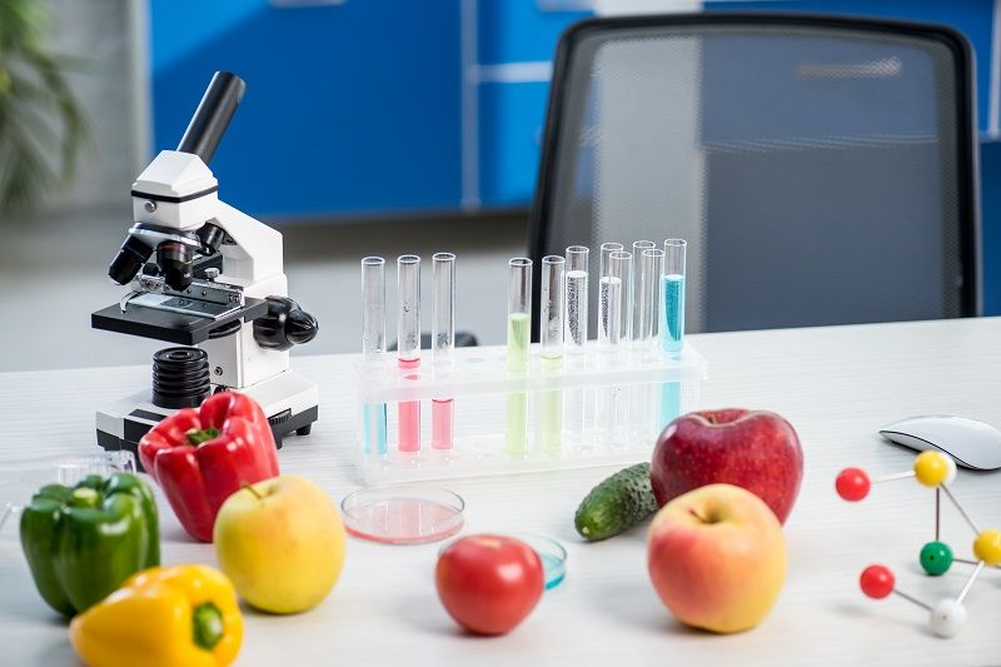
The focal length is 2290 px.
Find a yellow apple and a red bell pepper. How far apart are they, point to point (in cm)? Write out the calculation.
Yellow apple: at (717, 558), depth ≈ 129.7 cm
Red bell pepper: at (209, 457), depth ≈ 141.9 cm
Difference in the image plane ≈ 30.7 cm
Depth difference = 141.9 - 129.7 = 12.2 cm
Distance = sqrt(difference in the image plane^2 + depth difference^2) = sqrt(30.7^2 + 12.2^2) = 33.0 cm
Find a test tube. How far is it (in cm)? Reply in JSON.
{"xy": [576, 338], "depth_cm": 156.9}
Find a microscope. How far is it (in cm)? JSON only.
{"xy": [204, 293], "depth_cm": 159.4}
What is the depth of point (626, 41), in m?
2.016
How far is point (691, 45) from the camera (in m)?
2.018
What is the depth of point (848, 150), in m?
2.036
